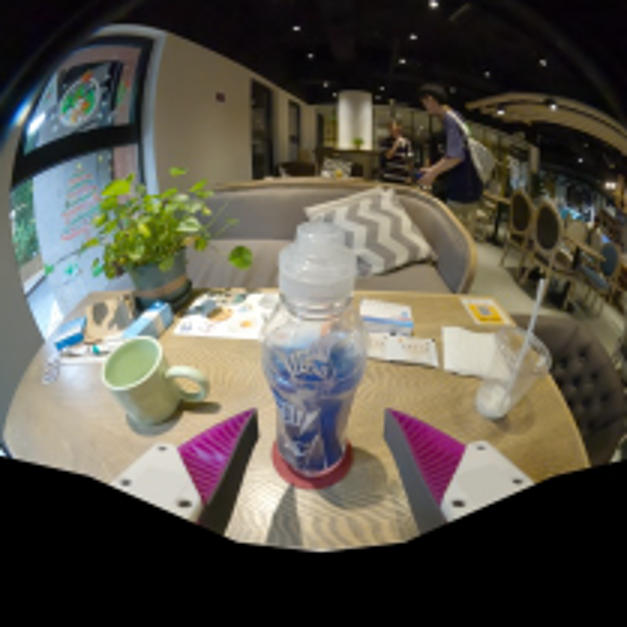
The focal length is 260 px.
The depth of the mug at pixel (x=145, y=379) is 24.8 cm.
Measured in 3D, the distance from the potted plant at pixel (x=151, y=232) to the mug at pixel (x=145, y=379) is 28.6 cm.
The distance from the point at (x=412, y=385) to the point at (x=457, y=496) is 30.3 cm.
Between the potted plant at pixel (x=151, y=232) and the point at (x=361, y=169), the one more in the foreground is the potted plant at pixel (x=151, y=232).
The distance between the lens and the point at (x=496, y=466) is 6.9 cm.
